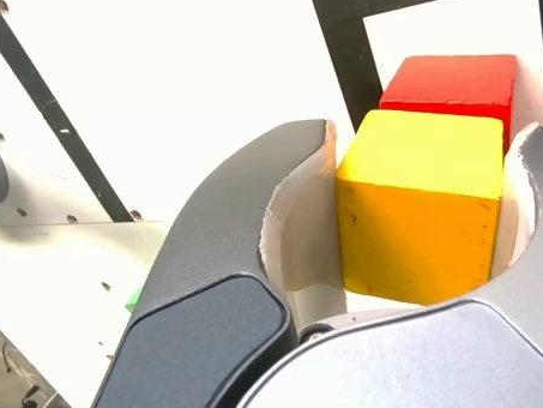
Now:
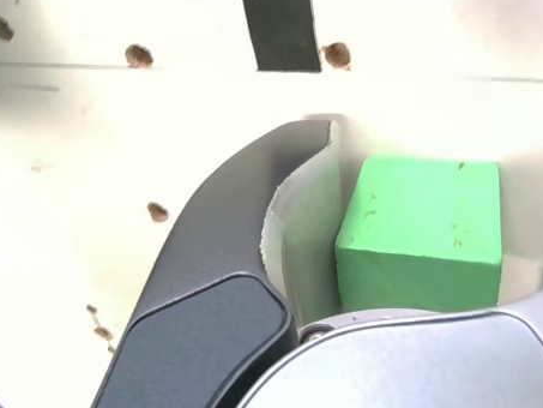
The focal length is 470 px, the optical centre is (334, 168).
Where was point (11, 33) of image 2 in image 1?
[25, 213]
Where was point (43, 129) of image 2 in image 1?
[49, 251]
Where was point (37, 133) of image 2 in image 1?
[47, 253]
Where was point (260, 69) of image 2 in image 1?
[114, 221]
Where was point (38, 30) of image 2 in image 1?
[34, 211]
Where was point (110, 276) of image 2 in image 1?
[101, 322]
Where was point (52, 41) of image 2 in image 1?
[40, 215]
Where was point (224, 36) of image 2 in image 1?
[97, 210]
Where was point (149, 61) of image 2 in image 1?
[76, 221]
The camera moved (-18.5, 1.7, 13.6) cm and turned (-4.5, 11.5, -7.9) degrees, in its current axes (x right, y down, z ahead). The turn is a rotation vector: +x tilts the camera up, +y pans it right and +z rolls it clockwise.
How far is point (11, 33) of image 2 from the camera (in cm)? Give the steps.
Match in image 1: (25, 213)
Lens distortion: small
Corrected for the turn = (25, 213) rotated by (4.5, -11.5, 7.9) degrees = (-134, 123)
Shift in x = -134 - 11 = -145 px
Pixels from centre = -134 - 334 = -468 px
Depth = (focal length · move right - pixels from centre · move ahead) / shift = (470 · (-18.5) - (-468) · 13.6) / (-145) = (-8695 - (-6364.8)) / (-145) = -2330.2 / (-145) = 16.1 cm
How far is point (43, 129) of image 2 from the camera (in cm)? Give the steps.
Match in image 1: (49, 251)
Lens distortion: small
Corrected for the turn = (49, 251) rotated by (4.5, -11.5, 7.9) degrees = (-105, 171)
Shift in x = -105 - 43 = -148 px
Pixels from centre = -105 - 334 = -439 px
Depth = (focal length · move right - pixels from centre · move ahead) / shift = (470 · (-18.5) - (-439) · 13.6) / (-148) = (-8695 - (-5970.4)) / (-148) = -2724.6 / (-148) = 18.4 cm
